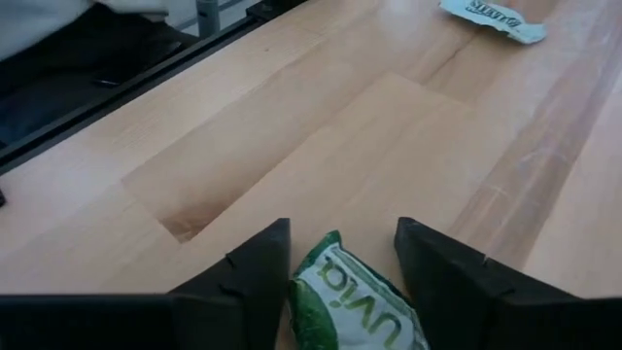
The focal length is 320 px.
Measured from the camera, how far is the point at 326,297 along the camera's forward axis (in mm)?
94

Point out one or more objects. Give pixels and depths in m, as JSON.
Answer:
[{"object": "green-and-white Truvia sachet", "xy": [355, 301], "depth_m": 0.094}]

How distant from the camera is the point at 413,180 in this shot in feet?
0.42

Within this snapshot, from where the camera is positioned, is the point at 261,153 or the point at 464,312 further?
the point at 261,153

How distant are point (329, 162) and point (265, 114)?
4.1cm

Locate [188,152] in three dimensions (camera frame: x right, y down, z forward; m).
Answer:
(-0.054, -0.011, 0.137)

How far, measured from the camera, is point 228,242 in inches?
4.49

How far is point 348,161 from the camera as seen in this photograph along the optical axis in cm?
13.4

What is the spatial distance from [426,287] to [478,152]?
3.08 inches

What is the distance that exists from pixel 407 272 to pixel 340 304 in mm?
23

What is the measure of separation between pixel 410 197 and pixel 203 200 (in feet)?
0.27

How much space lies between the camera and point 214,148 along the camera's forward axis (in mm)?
138

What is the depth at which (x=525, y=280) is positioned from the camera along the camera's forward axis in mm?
63

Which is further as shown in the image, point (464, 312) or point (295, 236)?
point (295, 236)

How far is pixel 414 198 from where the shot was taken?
122mm

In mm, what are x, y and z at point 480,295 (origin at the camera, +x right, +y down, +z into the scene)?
(33, 23, 61)

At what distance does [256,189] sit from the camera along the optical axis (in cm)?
12.7

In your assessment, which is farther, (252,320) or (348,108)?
(348,108)
